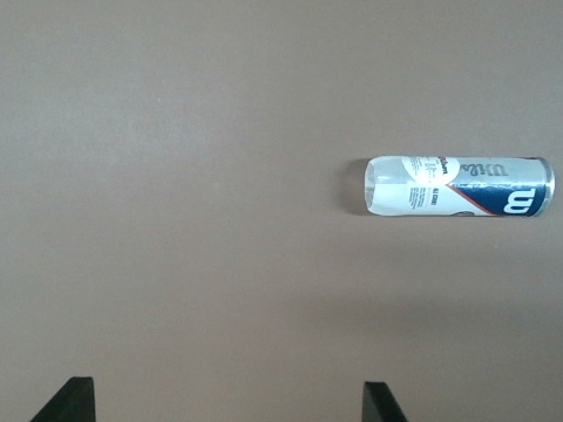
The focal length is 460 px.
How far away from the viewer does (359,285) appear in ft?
2.10

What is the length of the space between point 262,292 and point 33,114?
15.66 inches

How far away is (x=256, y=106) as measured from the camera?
0.62 m

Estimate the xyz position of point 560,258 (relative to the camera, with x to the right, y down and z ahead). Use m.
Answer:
(0.388, 0.067, 0.648)

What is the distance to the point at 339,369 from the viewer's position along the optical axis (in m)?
0.65

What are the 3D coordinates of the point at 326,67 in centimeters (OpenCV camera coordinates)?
(5.9, -19.0, 61.7)

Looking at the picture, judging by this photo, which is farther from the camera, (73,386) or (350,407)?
(350,407)

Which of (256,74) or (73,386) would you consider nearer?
(73,386)

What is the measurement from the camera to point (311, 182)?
0.63m

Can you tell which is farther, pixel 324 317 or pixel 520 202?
pixel 324 317

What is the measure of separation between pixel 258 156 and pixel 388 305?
0.907ft

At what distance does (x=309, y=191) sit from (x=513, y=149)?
282 millimetres

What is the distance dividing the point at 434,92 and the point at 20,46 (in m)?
0.56

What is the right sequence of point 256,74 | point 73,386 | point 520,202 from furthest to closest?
1. point 256,74
2. point 520,202
3. point 73,386

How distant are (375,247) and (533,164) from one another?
21.7cm

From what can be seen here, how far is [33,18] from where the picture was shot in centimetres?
59.9

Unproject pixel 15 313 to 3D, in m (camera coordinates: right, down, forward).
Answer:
(-0.382, 0.147, 0.624)

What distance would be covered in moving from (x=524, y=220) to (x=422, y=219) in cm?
14.2

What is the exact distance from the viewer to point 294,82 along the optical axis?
617mm

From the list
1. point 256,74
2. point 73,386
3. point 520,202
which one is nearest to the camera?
point 73,386

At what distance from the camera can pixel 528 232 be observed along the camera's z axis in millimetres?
643

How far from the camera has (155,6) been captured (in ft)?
1.98

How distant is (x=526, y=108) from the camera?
0.63 meters
